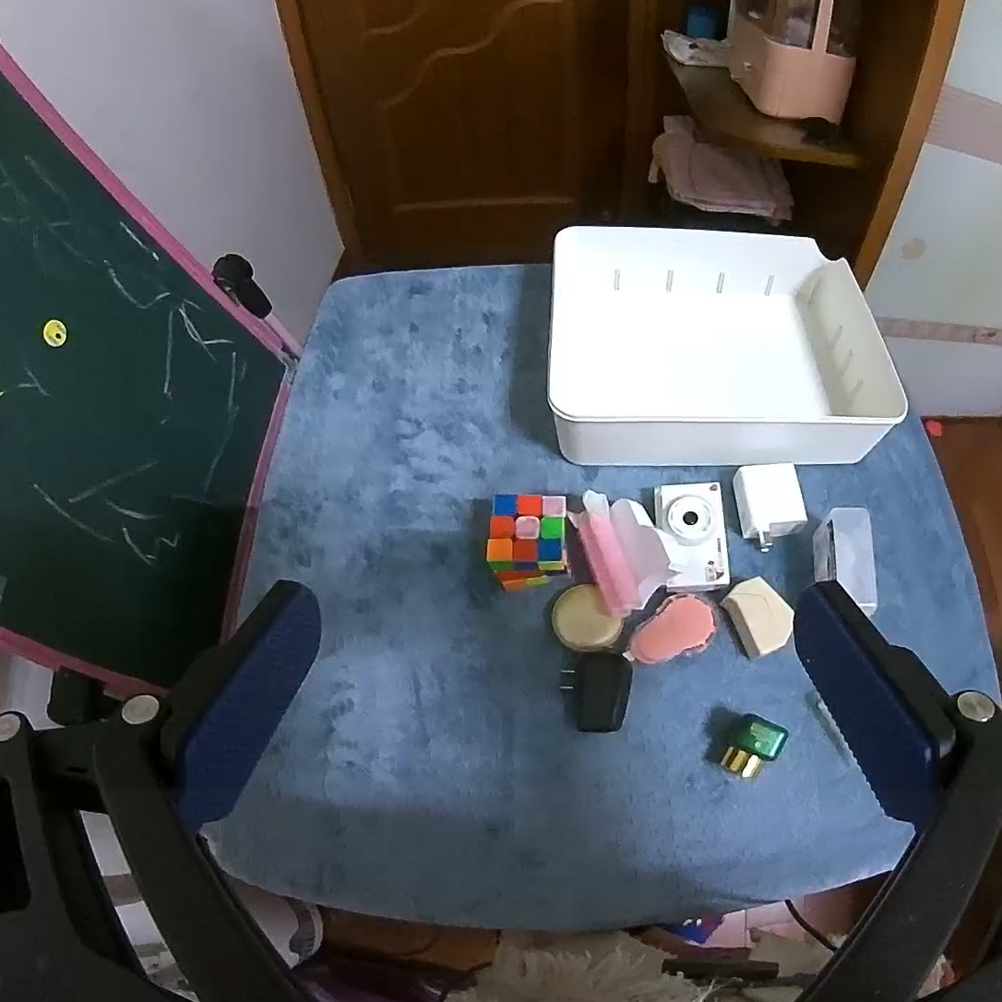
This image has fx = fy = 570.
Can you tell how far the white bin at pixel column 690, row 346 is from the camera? 55.8 centimetres
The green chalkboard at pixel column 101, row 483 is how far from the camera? 41.9 centimetres
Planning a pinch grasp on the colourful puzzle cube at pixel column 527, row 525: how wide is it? 5.5 centimetres
